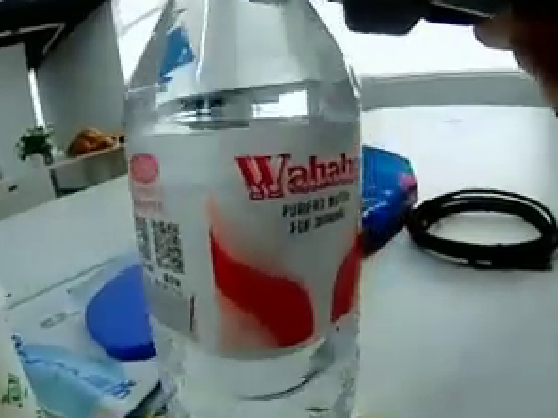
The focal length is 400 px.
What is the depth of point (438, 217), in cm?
34.6
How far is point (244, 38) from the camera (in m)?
0.077
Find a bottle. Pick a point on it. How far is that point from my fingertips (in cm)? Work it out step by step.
Where the fingertips would meet: pixel (267, 390), depth ≈ 12.4 cm
Bottle: pixel (244, 89), depth ≈ 7.7 cm
Ahead = object depth - fingertip depth = 7.7 - 12.4 = -4.7 cm
Right of the fingertips ≈ -0.4 cm
Down from the fingertips ≈ -8.0 cm
Distance = √(ahead² + right² + down²) = √((-4.7)² + (-0.4)² + (-8.0)²) = 9.3 cm
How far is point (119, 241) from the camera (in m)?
0.445
